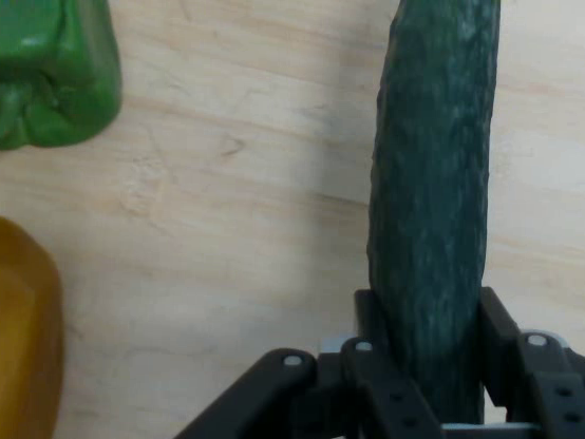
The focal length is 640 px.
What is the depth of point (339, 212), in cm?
25.1
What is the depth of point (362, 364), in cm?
13.5
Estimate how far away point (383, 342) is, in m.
0.156
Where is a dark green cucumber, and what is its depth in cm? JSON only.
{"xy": [426, 250], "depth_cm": 17.1}
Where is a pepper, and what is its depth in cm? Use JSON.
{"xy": [53, 81], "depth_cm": 20.8}
